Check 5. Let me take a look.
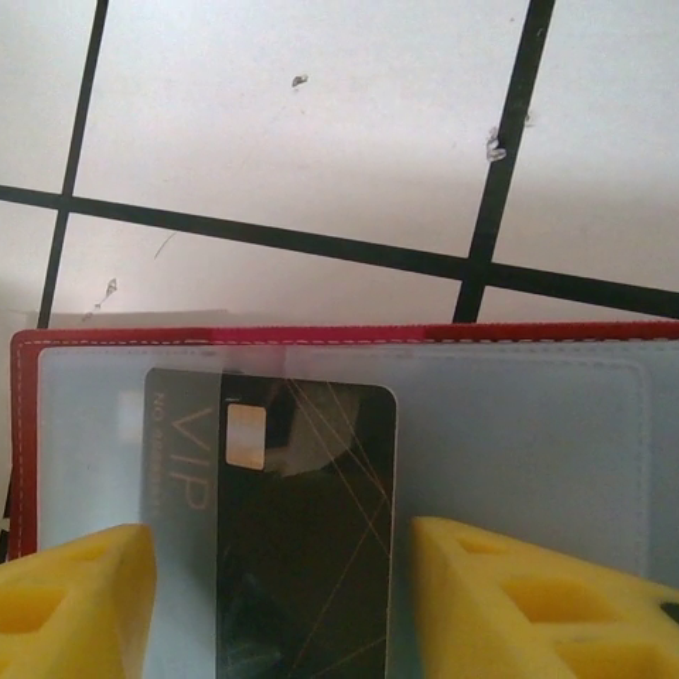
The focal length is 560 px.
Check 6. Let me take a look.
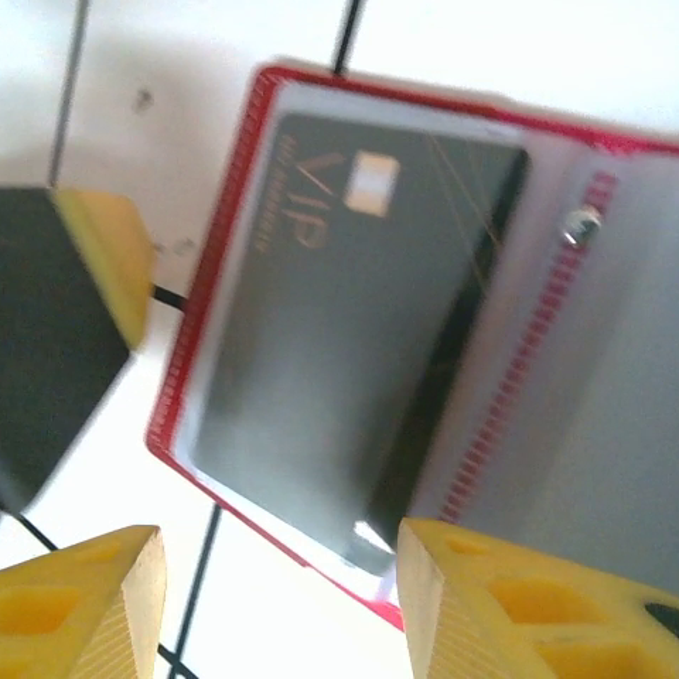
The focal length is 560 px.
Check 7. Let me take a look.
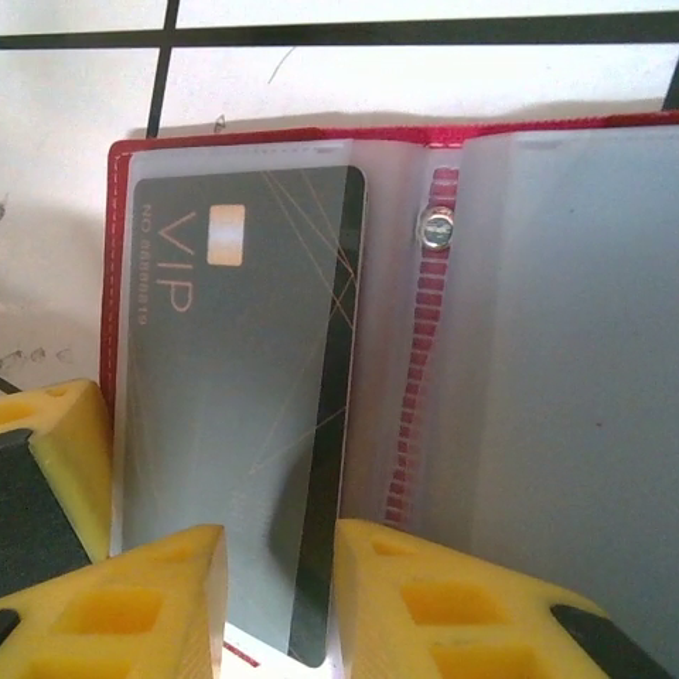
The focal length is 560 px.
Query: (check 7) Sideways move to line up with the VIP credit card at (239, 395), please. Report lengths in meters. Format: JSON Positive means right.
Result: {"right_m": -0.007}
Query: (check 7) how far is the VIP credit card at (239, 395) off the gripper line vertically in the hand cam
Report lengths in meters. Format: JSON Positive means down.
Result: {"down_m": -0.018}
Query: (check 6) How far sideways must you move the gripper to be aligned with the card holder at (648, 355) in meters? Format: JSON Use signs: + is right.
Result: {"right_m": 0.062}
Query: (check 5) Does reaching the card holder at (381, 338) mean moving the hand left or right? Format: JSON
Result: {"result": "right"}
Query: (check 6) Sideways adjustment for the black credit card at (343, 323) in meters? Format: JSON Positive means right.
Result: {"right_m": 0.015}
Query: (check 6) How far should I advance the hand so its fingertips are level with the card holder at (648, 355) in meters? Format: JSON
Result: {"result_m": 0.015}
